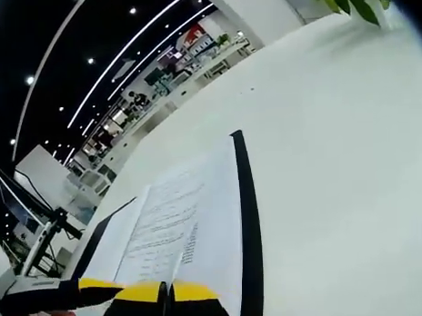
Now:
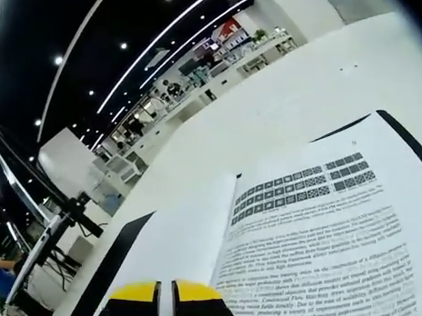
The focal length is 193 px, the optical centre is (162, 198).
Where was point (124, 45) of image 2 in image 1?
[91, 60]
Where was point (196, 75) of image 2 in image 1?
[161, 84]
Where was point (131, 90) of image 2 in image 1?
[99, 102]
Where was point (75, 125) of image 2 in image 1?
[47, 142]
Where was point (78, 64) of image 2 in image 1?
[49, 81]
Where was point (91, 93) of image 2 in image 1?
[61, 109]
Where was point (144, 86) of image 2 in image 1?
[111, 98]
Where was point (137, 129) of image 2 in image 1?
[107, 141]
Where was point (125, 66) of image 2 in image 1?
[93, 80]
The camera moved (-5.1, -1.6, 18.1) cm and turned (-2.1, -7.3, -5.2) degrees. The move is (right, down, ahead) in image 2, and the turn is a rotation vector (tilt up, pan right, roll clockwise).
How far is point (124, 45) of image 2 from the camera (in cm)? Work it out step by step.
In image 1: (91, 60)
Lens distortion: too large to triangulate
Depth ~ 320.8 cm
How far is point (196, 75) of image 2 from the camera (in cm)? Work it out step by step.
In image 1: (161, 84)
Lens distortion: too large to triangulate
Depth ~ 449.3 cm
